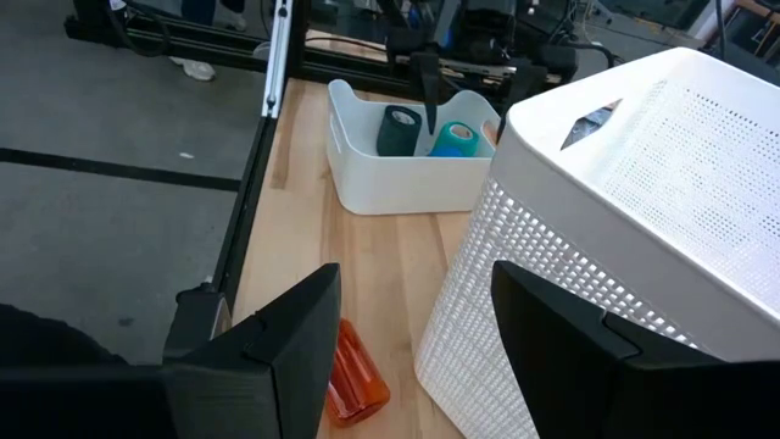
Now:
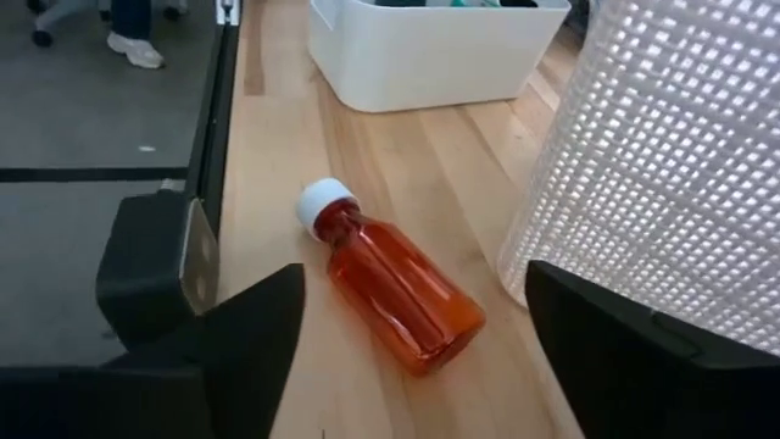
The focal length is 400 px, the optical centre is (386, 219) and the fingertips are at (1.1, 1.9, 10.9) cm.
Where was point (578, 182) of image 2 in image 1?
[455, 309]
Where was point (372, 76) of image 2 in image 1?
[364, 193]
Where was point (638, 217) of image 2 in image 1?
[487, 338]
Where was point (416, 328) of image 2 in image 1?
[343, 394]
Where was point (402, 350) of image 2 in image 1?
[332, 408]
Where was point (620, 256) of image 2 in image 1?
[479, 362]
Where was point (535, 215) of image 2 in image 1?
[435, 323]
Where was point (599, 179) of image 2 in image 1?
[467, 309]
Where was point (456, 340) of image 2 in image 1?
[366, 408]
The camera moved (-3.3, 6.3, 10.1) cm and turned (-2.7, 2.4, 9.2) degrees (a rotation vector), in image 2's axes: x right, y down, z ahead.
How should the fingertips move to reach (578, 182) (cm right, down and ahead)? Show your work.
Same point in image 1: (455, 309)
Lens distortion: small
Corrected for the turn = (455, 309) rotated by (2.7, -2.4, -9.2) degrees = (449, 278)
Shift in x = 449 − 578 = -129 px
Pixels from centre = 449 − 386 = 63 px
Depth = (focal length × move right − pixels from centre × move ahead) ÷ shift = (400 × (-3.3) − 63 × 10.1) ÷ (-129) = (-1320 − 636.3) ÷ (-129) = -1956.3 ÷ (-129) = 15.2 cm
Right of the camera = (x − centre x) × depth ÷ focal length = (578 − 386) × 15.2 ÷ 400 = 7.3 cm
Down from the camera = (y − centre y) × depth ÷ focal length = (182 − 219) × 15.2 ÷ 400 = -1.4 cm
Offset = (right, down, depth) − fingertips = (7.3, -1.4, 15.2) − (1.1, 1.9, 10.9) = (6.2, -3.3, 4.3) cm
Between the fingers? no
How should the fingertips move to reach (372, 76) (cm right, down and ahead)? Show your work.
Same point in image 1: (364, 193)
Lens distortion: small
Corrected for the turn = (364, 193) rotated by (2.7, -2.4, -9.2) degrees = (342, 179)
Shift in y = 179 − 76 = 103 px
Pixels from centre = 179 − 219 = -40 px
Depth = (focal length × move down − pixels from centre × move ahead) ÷ shift = (400 × 6.3 − (-40) × 10.1) ÷ 103 = (2520 − (-404)) ÷ 103 = 2924 ÷ 103 = 28.4 cm
Right of the camera = (x − centre x) × depth ÷ focal length = (372 − 386) × 28.4 ÷ 400 = -1.0 cm
Down from the camera = (y − centre y) × depth ÷ focal length = (76 − 219) × 28.4 ÷ 400 = -10.2 cm
Offset = (right, down, depth) − fingertips = (-1.0, -10.2, 28.4) − (1.1, 1.9, 10.9) = (-2.1, -12.1, 17.5) cm
Between the fingers? no
